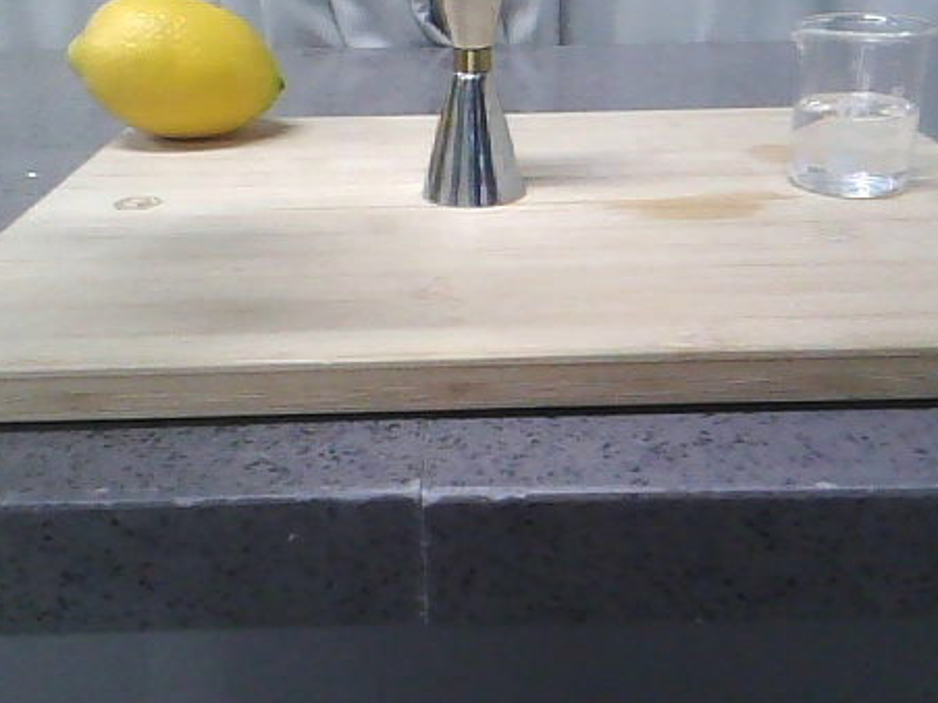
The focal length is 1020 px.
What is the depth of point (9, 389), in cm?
26.5
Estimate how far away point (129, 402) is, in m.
0.27
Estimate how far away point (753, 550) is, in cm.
24.9
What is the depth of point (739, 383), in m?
0.27
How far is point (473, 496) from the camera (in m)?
0.24
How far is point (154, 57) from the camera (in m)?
0.43
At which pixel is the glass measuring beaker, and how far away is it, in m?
(849, 140), 0.373 m
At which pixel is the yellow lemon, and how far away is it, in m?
(171, 65), 0.437 m
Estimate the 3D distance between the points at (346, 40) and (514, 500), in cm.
65.1
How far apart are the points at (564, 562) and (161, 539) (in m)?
0.10
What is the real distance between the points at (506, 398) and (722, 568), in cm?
6.9
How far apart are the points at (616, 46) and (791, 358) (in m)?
0.63
